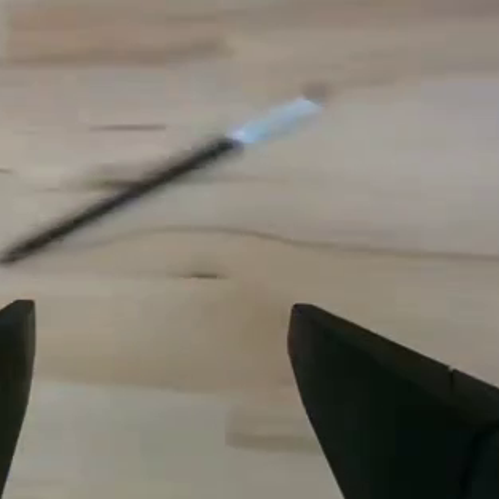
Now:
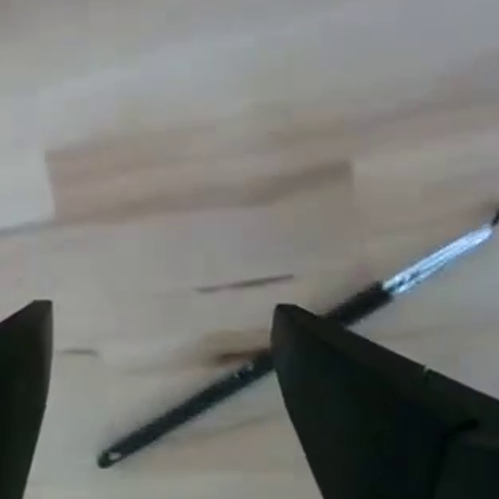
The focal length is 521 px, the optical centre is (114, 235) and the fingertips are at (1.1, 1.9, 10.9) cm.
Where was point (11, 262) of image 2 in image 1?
out of view
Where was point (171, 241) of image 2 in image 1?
[80, 88]
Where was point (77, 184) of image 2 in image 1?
[17, 33]
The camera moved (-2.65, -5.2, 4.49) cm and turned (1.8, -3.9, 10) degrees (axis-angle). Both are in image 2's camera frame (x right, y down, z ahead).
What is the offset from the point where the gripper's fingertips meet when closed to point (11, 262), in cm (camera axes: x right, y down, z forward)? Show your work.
In image 1: out of view, so can't triangulate
Depth by eye ≈ 18.3 cm
Right of the camera = (x − centre x) × depth ÷ focal length = (11 − 114) × 18.3 ÷ 521 = -3.6 cm
Down from the camera = (y − centre y) × depth ÷ focal length = (262 − 235) × 18.3 ÷ 521 = 0.9 cm
Offset = (right, down, depth) − fingertips = (-3.6, 0.9, 18.3) − (1.1, 1.9, 10.9) = (-4.7, -1.0, 7.4) cm
Between the fingers? no
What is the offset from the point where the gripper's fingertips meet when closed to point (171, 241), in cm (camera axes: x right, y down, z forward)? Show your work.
In image 1: (80, 88)
Lens distortion: small
Without the rotation = (80, 88) rotated by (-1.8, 3.9, -10) degrees = (92, 111)
Shift in y = 111 − 241 = -130 px
Pixels from centre = 111 − 235 = -124 px
Depth = (focal length × move down − pixels from centre × move ahead) ÷ shift = (521 × (-5.2) − (-124) × 4.49) ÷ (-130) = (-2709.2 − (-556.76)) ÷ (-130) = -2152.44 ÷ (-130) = 16.6 cm
Right of the camera = (x − centre x) × depth ÷ focal length = (171 − 114) × 16.6 ÷ 521 = 1.8 cm
Down from the camera = (y − centre y) × depth ÷ focal length = (241 − 235) × 16.6 ÷ 521 = 0.2 cm
Offset = (right, down, depth) − fingertips = (1.8, 0.2, 16.6) − (1.1, 1.9, 10.9) = (0.7, -1.7, 5.7) cm
Between the fingers? no
